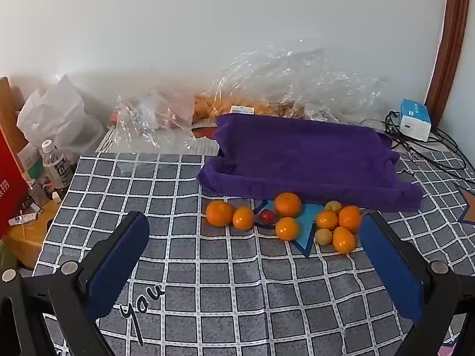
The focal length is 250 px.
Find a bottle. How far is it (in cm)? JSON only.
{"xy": [59, 168], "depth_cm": 43.7}
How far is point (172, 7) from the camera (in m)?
0.53
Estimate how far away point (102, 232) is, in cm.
30.6
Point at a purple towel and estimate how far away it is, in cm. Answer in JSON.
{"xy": [267, 157], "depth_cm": 48.3}
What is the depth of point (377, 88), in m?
0.60
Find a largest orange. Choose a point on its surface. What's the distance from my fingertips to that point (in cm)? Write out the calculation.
Where the fingertips would meet: pixel (254, 207), depth ≈ 13.1 cm
Largest orange: pixel (287, 203), depth ≈ 36.1 cm
Forward = object depth - fingertip depth = 36.1 - 13.1 = 23.0 cm
Right of the fingertips ≈ 4.8 cm
Down from the fingertips ≈ 5.7 cm
Straight-line distance = √(forward² + right² + down²) = √(23.0² + 4.8² + 5.7²) = 24.2 cm
